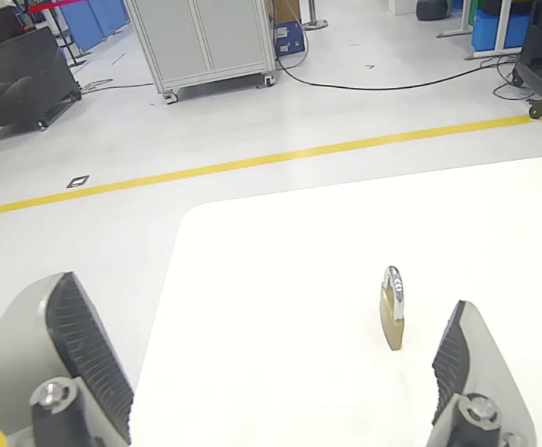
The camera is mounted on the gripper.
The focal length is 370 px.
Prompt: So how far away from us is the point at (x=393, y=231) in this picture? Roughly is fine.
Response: 0.4m

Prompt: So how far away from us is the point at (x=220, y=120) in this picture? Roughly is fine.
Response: 2.7m

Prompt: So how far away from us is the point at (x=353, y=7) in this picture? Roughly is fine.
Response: 4.8m

